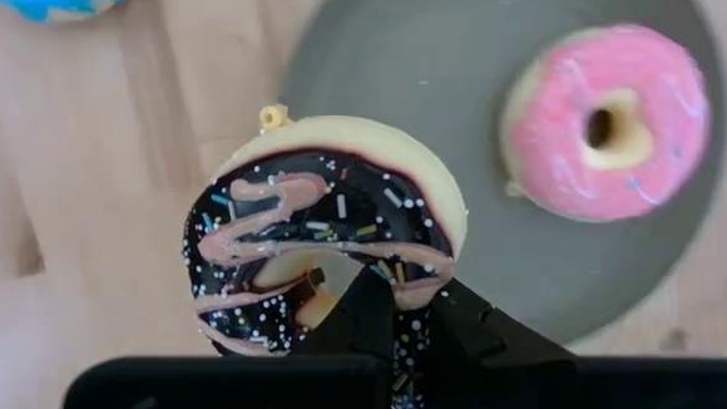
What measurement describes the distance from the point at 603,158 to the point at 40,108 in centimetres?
26.1

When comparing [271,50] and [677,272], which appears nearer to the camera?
[271,50]

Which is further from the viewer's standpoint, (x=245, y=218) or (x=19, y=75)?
(x=19, y=75)

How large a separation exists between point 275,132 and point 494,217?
137 millimetres

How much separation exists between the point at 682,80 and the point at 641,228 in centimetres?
6.9

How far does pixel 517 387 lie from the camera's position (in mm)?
44

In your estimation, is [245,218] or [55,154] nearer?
[245,218]

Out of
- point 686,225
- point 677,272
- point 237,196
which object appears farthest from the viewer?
point 677,272

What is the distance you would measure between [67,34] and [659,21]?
274mm

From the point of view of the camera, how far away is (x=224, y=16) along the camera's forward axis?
0.19 m

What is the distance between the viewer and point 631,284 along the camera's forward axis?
191mm

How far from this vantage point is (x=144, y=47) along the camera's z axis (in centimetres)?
19.0

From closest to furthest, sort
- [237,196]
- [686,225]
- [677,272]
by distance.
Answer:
1. [237,196]
2. [686,225]
3. [677,272]

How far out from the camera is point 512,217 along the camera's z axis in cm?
19.8

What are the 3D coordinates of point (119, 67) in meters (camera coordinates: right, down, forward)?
(-0.117, -0.066, 0.192)

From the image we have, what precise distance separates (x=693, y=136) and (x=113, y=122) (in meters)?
0.26

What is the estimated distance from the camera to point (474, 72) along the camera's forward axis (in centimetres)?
18.7

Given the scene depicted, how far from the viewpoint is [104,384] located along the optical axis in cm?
3.3

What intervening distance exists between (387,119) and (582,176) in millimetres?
87

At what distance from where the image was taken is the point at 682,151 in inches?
6.47

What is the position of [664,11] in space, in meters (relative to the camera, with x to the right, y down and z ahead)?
(0.136, -0.087, 0.182)

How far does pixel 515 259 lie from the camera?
0.20 metres

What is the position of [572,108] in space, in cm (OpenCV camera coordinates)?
(8.2, -3.8, 16.0)
